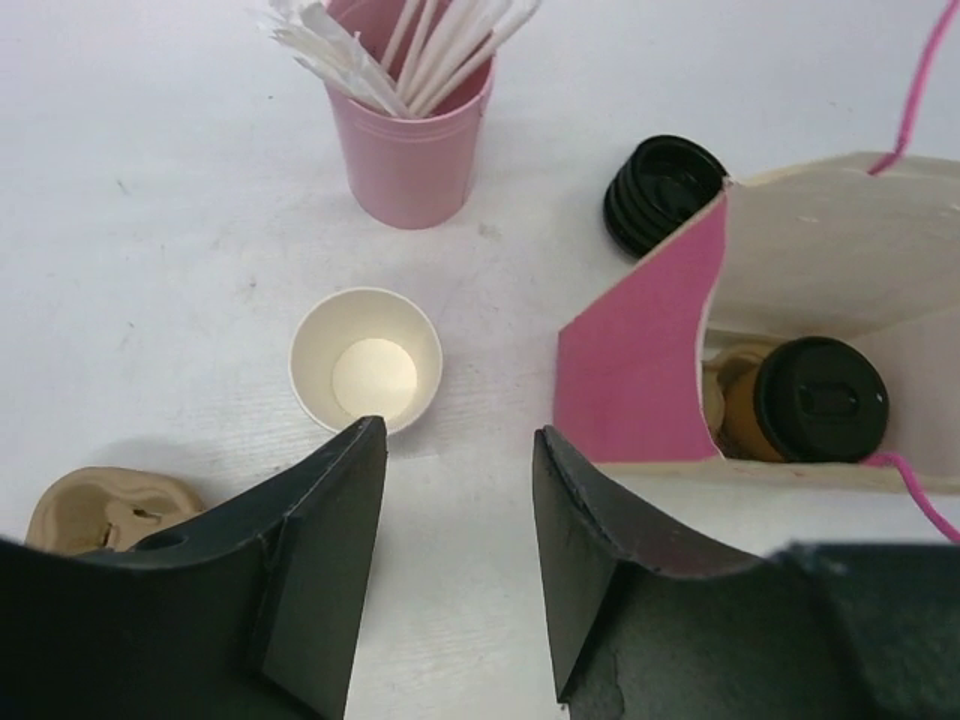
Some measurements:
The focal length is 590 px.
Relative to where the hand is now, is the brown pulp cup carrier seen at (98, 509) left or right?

left

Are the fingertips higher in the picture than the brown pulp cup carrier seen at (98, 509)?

yes

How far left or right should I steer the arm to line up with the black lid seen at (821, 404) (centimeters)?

right: 22.1 centimeters

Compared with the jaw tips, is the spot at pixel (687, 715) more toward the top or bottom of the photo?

bottom

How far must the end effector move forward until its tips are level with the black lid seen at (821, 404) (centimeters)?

about 13.8 centimeters

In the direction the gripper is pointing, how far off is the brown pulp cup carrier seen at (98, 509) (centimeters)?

about 9.3 centimeters

